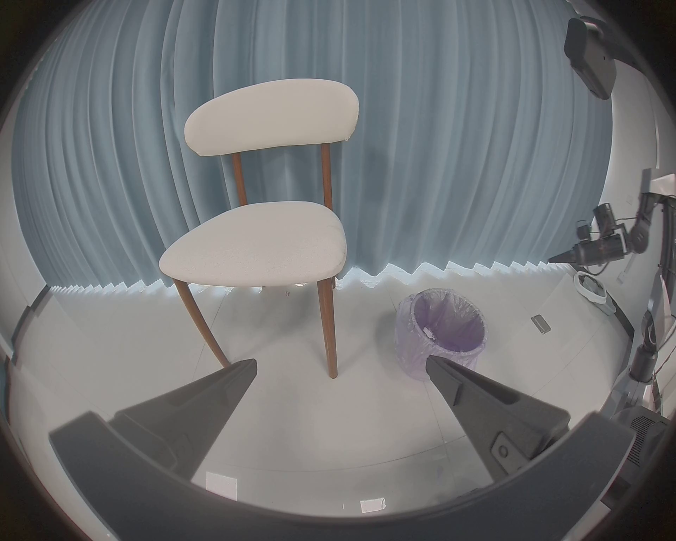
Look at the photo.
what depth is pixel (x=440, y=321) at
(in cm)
I'd estimate 57.9 cm.
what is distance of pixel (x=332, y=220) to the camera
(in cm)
Estimated at 39.6 cm.
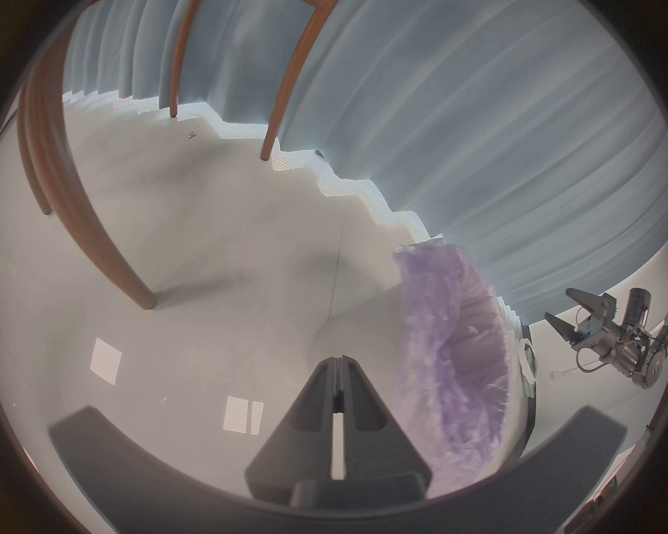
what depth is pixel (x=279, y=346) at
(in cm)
I'd estimate 27.3 cm.
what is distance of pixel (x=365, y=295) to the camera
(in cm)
Estimated at 40.9 cm.
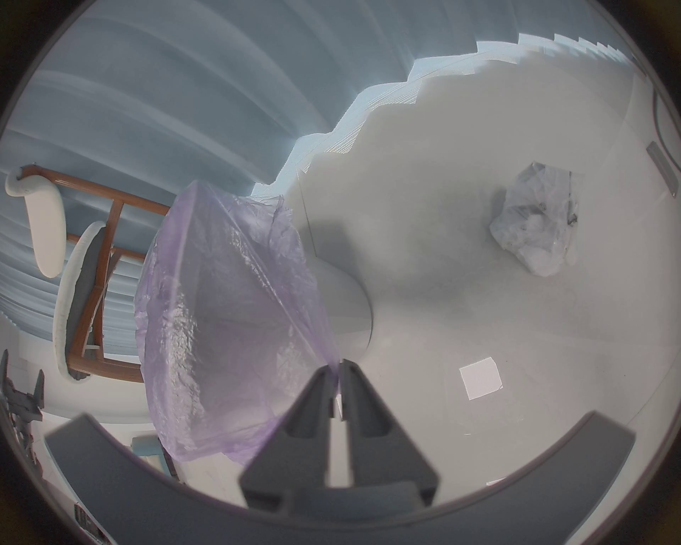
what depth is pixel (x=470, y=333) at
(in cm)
I'd estimate 18.9 cm.
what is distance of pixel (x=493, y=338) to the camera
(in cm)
Estimated at 17.1 cm.
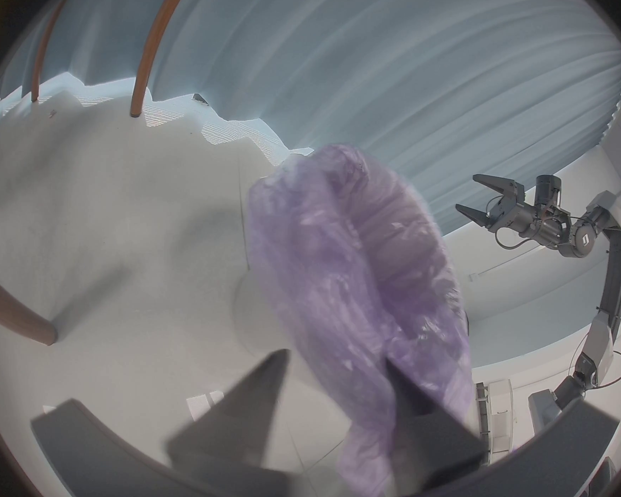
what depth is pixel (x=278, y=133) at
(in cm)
I'd estimate 50.9 cm.
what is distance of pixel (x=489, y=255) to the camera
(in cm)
Estimated at 143.0 cm.
